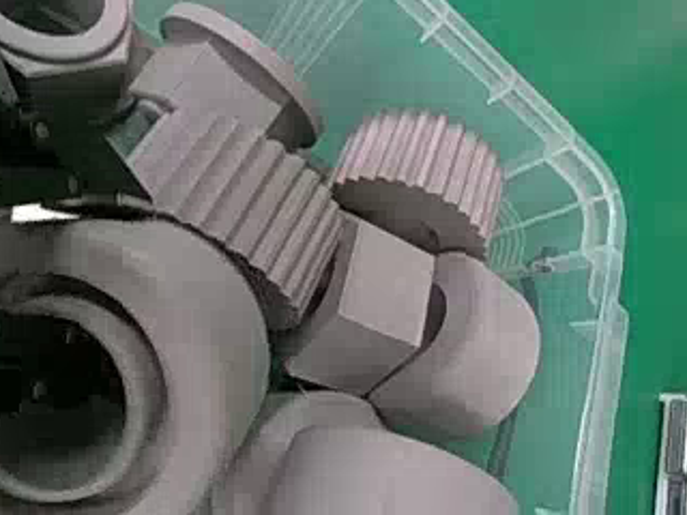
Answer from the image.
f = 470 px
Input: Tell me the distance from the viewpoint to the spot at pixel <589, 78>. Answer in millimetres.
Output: 558 millimetres
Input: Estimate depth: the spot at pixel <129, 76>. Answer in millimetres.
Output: 240 millimetres
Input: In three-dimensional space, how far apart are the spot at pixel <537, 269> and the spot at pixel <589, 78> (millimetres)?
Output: 396 millimetres
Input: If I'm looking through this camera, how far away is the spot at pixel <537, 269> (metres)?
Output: 0.283 metres
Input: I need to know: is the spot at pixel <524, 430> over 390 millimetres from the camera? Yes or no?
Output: no
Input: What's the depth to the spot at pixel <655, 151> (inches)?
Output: 23.5 inches
